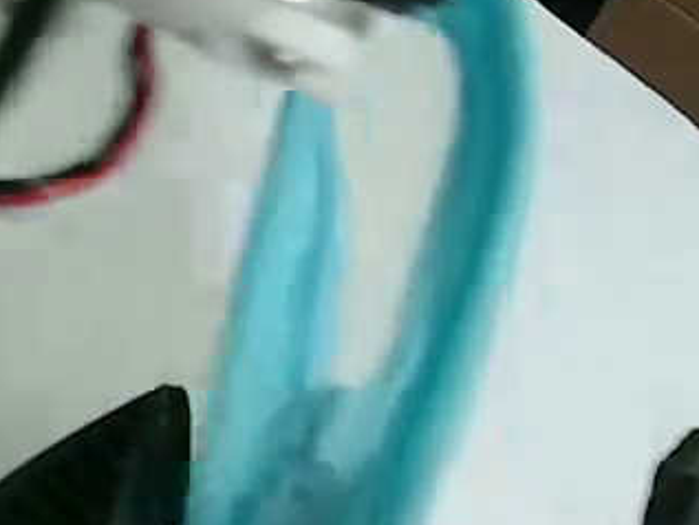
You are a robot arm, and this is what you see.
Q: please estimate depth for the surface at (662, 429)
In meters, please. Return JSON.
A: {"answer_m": 0.387}
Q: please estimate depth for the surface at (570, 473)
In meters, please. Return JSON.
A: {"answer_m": 0.367}
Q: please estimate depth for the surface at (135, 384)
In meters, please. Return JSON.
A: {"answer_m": 0.344}
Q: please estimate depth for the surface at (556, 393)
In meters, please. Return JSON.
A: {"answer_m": 0.384}
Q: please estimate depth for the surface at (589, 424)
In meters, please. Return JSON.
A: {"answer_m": 0.380}
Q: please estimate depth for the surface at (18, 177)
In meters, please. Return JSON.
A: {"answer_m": 0.376}
